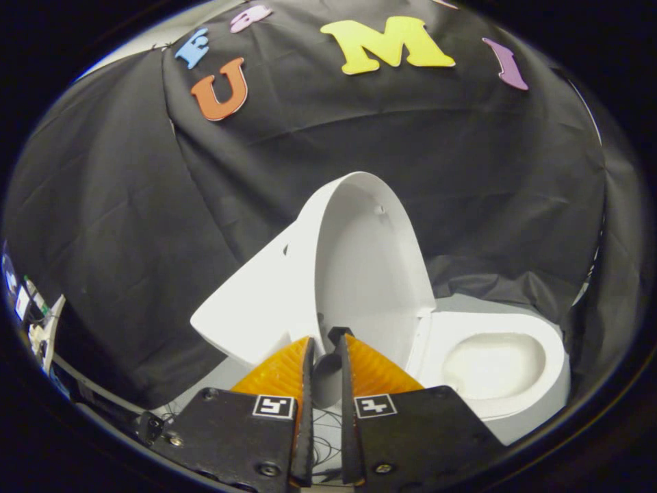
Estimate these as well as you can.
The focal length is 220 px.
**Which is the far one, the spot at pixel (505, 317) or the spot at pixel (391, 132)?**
Depth comparison of the spot at pixel (505, 317) and the spot at pixel (391, 132): the farther is the spot at pixel (391, 132).

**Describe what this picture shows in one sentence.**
A wide-angle view past a gripper's orange and black fingers shows a white toilet with its lid up in front of a black cloth decorated with colourful letters.

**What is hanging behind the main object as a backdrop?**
Black cloth

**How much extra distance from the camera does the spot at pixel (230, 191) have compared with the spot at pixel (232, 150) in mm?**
Subtracting the depth of the spot at pixel (232, 150) from that of the spot at pixel (230, 191) gives 164 mm.

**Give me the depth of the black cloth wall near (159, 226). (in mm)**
From where the picture was taken, the black cloth wall near (159, 226) is about 916 mm away.

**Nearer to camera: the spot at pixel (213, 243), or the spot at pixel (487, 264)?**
Of the spot at pixel (487, 264) and the spot at pixel (213, 243), the one nearer the lens is the spot at pixel (487, 264).

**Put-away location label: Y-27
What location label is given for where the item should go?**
Y-27

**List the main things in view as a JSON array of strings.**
["white toilet", "raised toilet lid", "black cloth backdrop", "colourful letters", "gripper with orange and black fingers", "black-and-white square markers"]

